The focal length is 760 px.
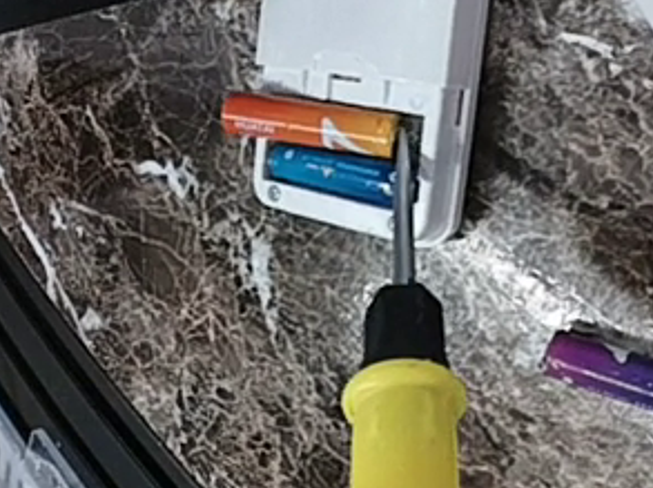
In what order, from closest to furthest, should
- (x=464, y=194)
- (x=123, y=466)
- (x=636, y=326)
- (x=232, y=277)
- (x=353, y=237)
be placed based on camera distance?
(x=636, y=326)
(x=464, y=194)
(x=353, y=237)
(x=232, y=277)
(x=123, y=466)

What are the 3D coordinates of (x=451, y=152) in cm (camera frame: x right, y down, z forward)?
(2.6, -1.9, 15.7)

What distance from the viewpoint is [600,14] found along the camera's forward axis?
143mm

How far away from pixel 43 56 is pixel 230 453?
16.3 cm

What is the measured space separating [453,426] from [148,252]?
0.518ft

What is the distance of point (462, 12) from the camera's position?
147 millimetres

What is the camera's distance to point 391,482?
97 millimetres

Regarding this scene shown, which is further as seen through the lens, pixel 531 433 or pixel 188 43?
pixel 188 43

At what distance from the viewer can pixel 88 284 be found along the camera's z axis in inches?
10.57

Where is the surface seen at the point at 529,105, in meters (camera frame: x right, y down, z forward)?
(0.043, -0.029, 0.156)

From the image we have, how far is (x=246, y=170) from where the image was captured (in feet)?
0.691

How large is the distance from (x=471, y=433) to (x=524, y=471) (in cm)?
1.6

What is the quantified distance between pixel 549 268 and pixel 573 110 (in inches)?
1.34

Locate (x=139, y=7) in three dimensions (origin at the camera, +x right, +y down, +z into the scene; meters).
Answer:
(-0.062, -0.075, 0.234)

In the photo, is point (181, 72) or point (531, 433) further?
point (181, 72)

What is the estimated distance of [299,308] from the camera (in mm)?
204

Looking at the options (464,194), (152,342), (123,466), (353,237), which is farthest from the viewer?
(123,466)

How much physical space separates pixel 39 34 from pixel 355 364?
0.599ft

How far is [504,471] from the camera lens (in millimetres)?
170

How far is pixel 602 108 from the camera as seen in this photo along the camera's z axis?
0.477 ft

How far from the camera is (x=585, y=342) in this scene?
0.148 meters

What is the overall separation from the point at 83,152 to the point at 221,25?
8.1cm

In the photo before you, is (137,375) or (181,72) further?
(137,375)
